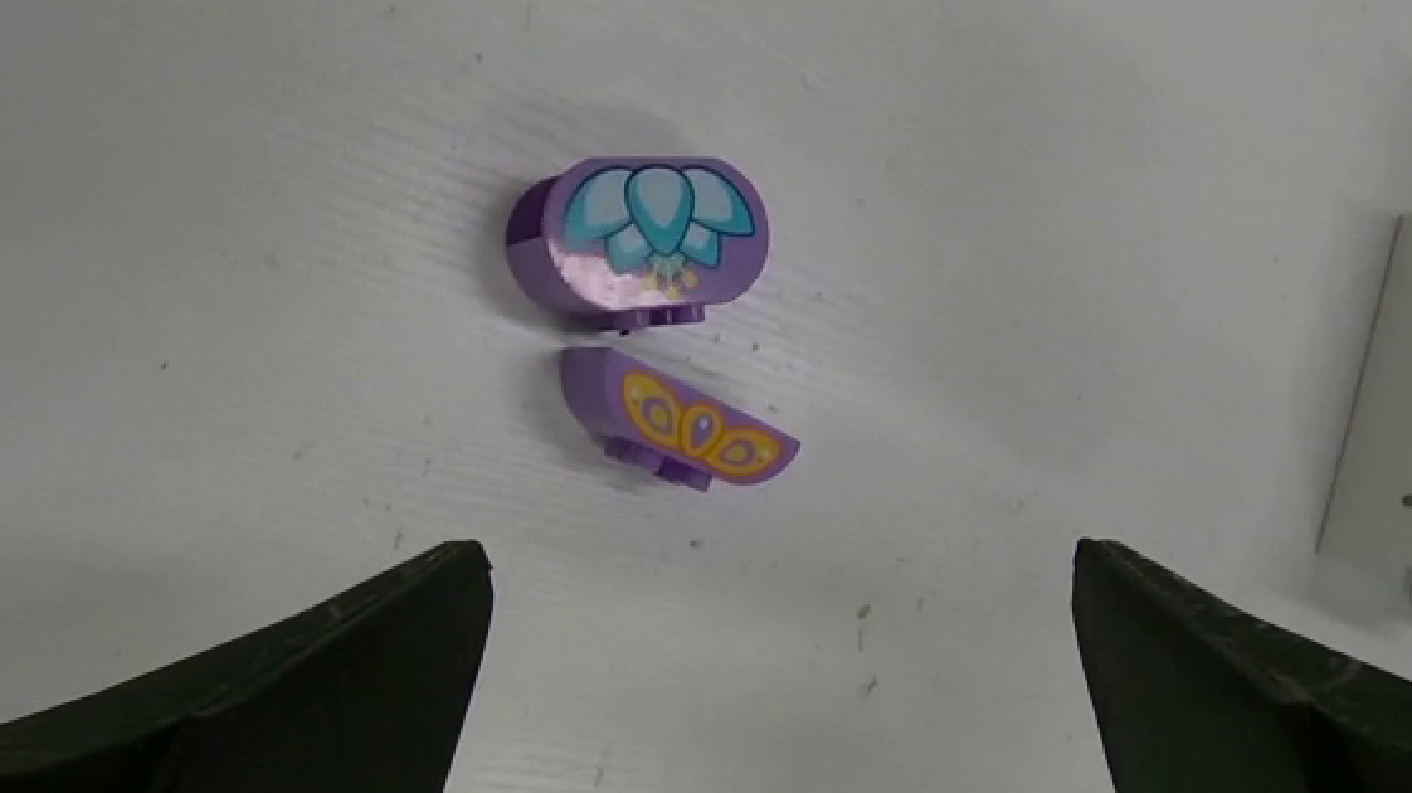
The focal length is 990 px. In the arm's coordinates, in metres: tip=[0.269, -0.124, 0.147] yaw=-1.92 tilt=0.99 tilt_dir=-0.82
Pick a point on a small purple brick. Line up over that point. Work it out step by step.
Small purple brick: at (658, 426)
Spot straight below the gripper: (503, 497)
Offset right in the picture: about 0.032 m
Offset up in the picture: about 0.018 m
Picture right, in the arm's axes = (cos(yaw), sin(yaw)) = (cos(-1.92), sin(-1.92)) = (-0.342, -0.940)
Picture up, in the arm's axes = (-sin(yaw), cos(yaw)) = (0.940, -0.342)
Move = offset right * picture right + offset up * picture up = 0.032 * (-0.342, -0.940) + 0.018 * (0.940, -0.342) = (0.006, -0.036) m
Goal = tip + move = (0.269, -0.124) + (0.006, -0.036) = (0.275, -0.160) m
Distance to move = sqrt(0.006^2 + (-0.036)^2) = 0.036 m
Lined up to begin with (within 0.02 m)? 0.036 >= 0.02, so no
